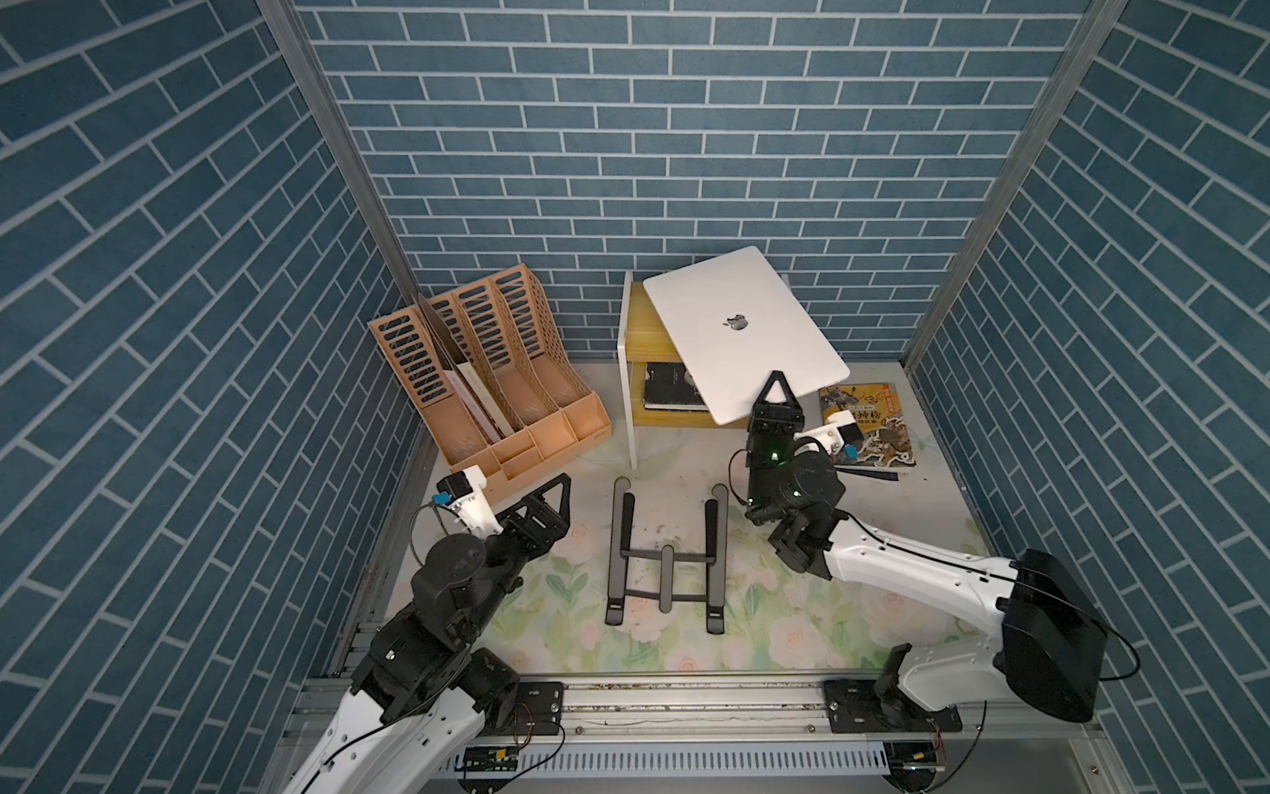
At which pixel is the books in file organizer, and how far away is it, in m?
(492, 427), 0.938 m
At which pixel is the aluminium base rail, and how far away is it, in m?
(743, 717), 0.746 m
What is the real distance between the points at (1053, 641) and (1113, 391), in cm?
47.6
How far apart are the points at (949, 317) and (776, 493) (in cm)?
82.7
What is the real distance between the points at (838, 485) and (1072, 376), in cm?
53.6
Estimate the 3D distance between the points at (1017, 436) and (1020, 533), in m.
0.180
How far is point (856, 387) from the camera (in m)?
1.150
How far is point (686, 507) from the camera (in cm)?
98.4
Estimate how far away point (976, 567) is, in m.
0.475
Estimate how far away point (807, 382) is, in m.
0.689
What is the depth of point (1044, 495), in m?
0.845
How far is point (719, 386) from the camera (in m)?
0.699
